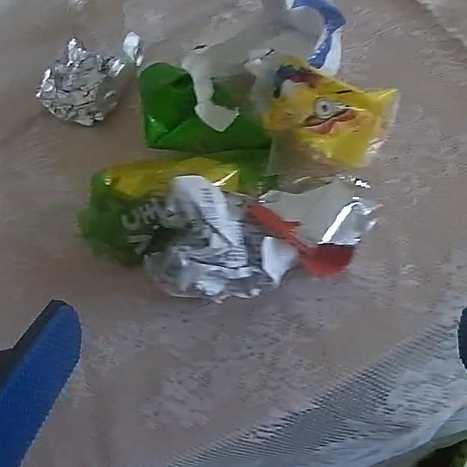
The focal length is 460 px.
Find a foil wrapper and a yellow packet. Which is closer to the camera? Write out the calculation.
Foil wrapper: pixel (84, 83), depth ≈ 35.7 cm
Yellow packet: pixel (337, 124), depth ≈ 24.4 cm
Compare the depths: 24.4 < 35.7
Closer to the camera: yellow packet
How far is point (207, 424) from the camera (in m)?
0.20
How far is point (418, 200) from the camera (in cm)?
23.7
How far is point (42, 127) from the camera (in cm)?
35.3
